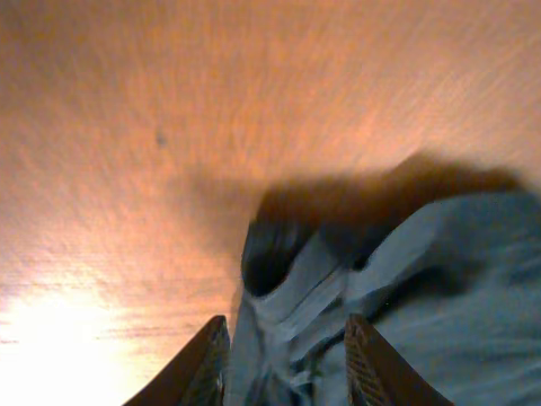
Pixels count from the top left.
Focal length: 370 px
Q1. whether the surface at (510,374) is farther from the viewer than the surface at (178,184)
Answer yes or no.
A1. yes

